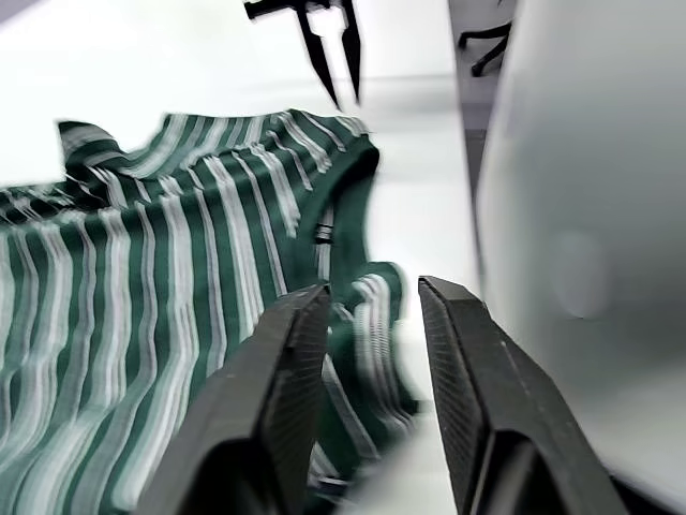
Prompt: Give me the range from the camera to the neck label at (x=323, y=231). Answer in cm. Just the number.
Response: 22.6

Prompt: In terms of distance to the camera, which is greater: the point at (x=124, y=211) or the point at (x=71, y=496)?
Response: point at (x=124, y=211)

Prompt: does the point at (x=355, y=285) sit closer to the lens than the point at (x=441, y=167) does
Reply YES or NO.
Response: YES

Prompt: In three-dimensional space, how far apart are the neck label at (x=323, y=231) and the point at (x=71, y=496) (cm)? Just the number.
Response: 18.6

